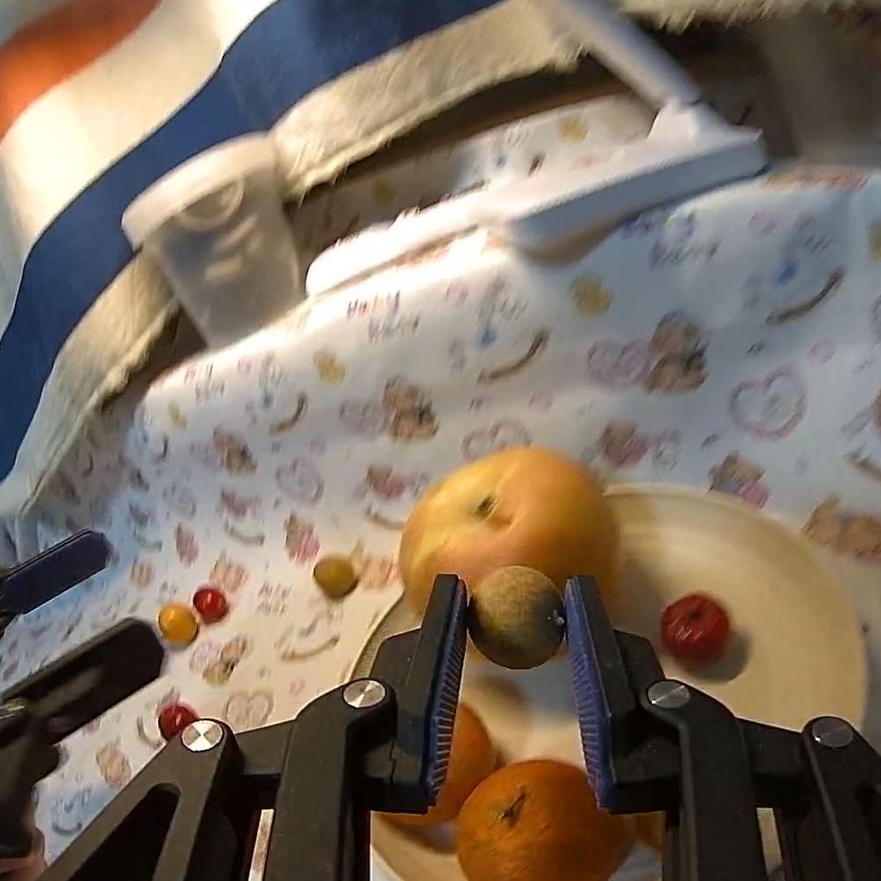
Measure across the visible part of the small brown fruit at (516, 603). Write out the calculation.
Actual span ≈ 2.5 cm
Endpoints: (516, 566), (516, 670)
Apparent span = 670 - 566 = 104 px
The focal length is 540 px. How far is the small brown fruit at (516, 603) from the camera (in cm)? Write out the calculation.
Distance = focal length · actual span / apparent span = 540 · 2.5 / 104 = 13.0 cm
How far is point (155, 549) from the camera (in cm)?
39.2
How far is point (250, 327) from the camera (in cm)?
28.3
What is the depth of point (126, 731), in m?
0.241
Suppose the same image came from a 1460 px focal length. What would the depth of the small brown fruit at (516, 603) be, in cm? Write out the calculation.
Distance = focal length · actual span / apparent span = 1460 · 2.5 / 104 = 35.1 cm
